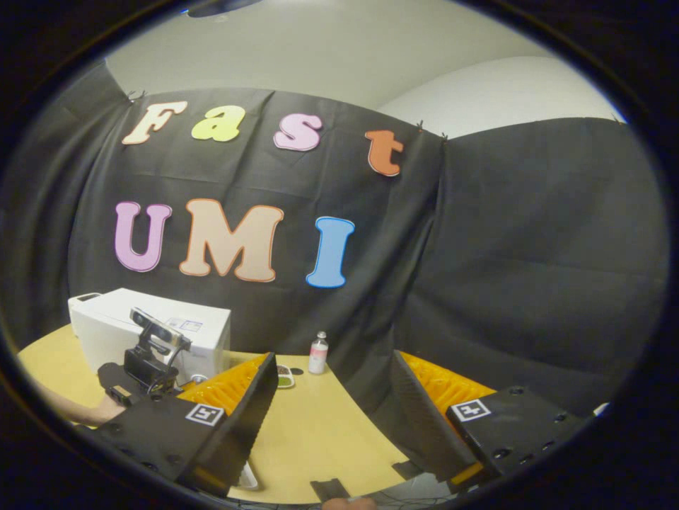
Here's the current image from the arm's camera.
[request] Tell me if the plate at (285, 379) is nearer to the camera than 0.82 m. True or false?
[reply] True
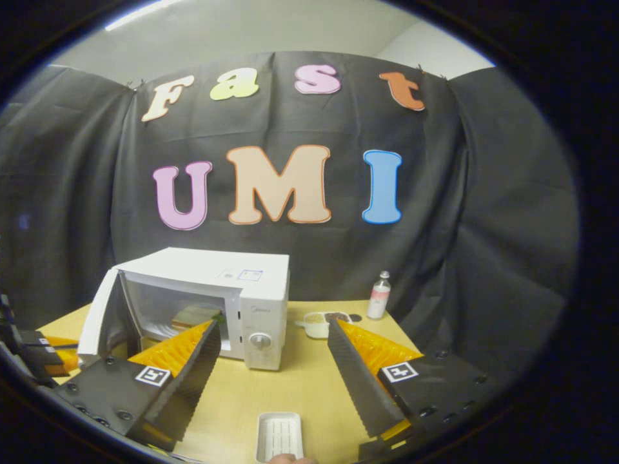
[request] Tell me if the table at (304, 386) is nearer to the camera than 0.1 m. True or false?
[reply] False
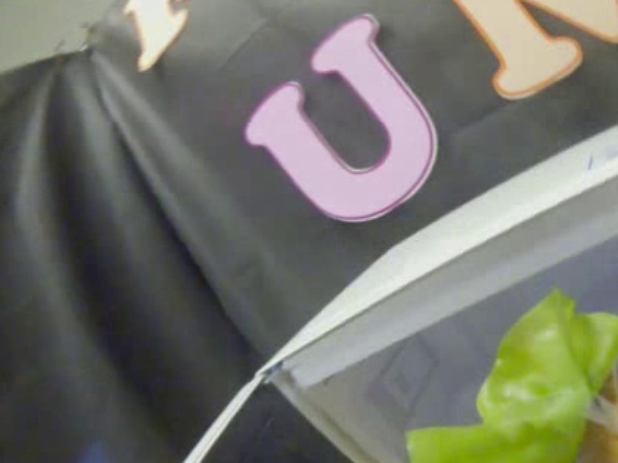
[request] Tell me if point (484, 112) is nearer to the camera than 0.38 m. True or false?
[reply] False
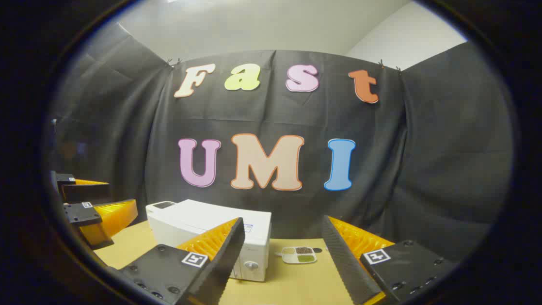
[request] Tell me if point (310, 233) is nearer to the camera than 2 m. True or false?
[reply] True
